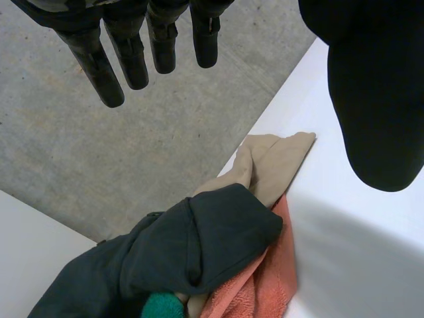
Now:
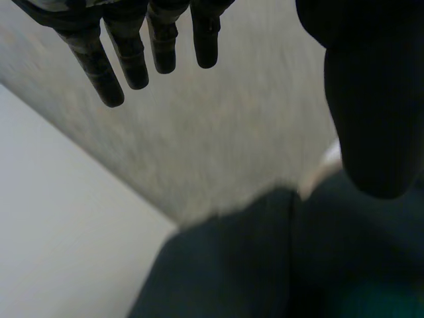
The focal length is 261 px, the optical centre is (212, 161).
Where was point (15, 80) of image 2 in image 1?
out of view
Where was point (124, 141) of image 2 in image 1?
[44, 179]
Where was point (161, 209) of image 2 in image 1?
[85, 232]
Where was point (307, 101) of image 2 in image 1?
[200, 129]
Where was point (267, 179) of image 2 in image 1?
[174, 196]
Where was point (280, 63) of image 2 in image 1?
[173, 100]
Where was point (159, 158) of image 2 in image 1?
[78, 189]
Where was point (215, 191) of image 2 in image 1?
[131, 211]
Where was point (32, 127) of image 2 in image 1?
out of view
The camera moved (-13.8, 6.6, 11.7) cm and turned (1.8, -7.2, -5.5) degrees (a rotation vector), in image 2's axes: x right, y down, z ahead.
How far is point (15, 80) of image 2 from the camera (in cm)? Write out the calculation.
Match in image 1: out of view, so can't triangulate
Estimated depth: about 48.6 cm
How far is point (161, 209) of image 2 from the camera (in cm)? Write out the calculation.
Match in image 1: (85, 232)
Lens distortion: small
Corrected for the turn = (85, 232) rotated by (-1.8, 7.2, 5.5) degrees = (116, 226)
Disparity in x = 116 - 161 = -45 px
Pixels from centre = 116 - 212 = -96 px
Depth = (focal length * move right - pixels from centre * move ahead) / disparity = (261 * (-13.8) - (-96) * 11.7) / (-45) = (-3601.8 - (-1123.2)) / (-45) = -2478.6 / (-45) = 55.1 cm
